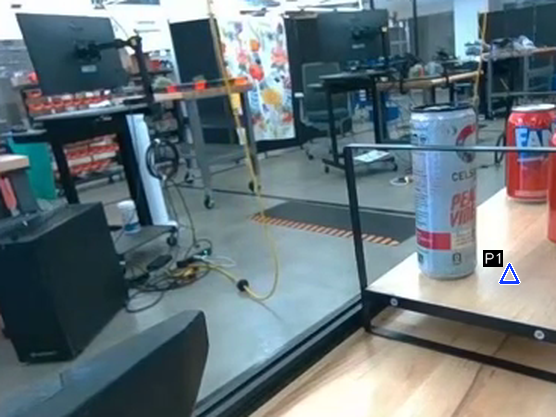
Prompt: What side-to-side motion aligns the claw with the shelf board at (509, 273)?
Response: right: 0.140m

